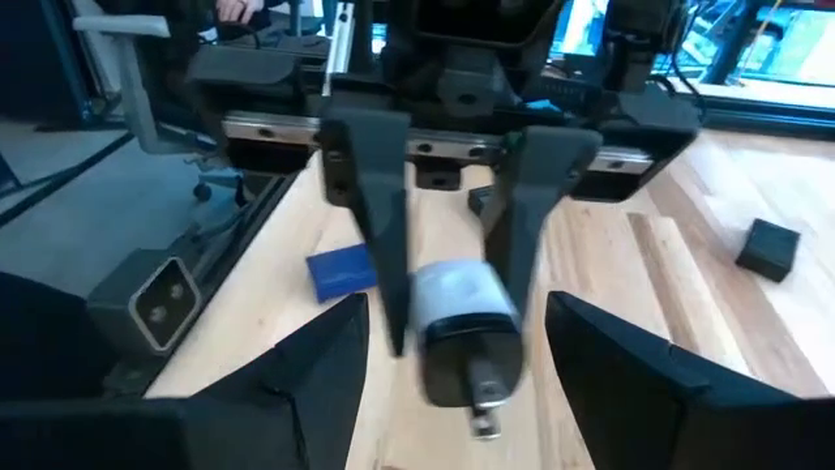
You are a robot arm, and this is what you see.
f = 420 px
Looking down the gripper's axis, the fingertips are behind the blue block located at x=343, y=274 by 16.9 cm.
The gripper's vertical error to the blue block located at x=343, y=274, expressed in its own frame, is 7.4 cm down.
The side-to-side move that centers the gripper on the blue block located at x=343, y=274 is 6.8 cm left.
